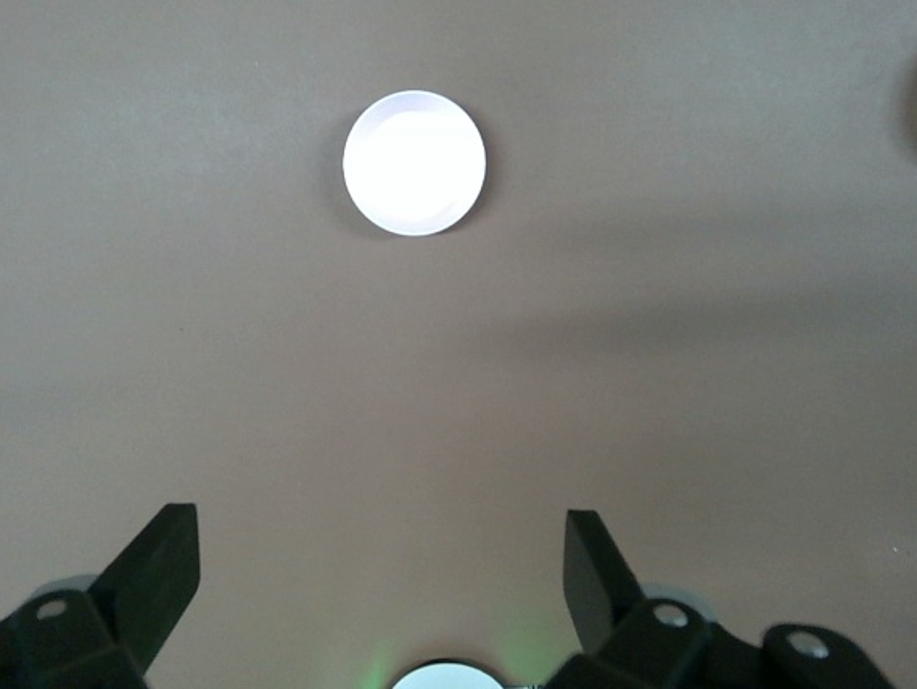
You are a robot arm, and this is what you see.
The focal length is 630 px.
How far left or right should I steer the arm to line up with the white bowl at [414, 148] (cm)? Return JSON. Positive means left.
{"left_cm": -0.3}

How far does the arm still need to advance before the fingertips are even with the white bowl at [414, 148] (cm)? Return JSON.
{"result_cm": 41.4}

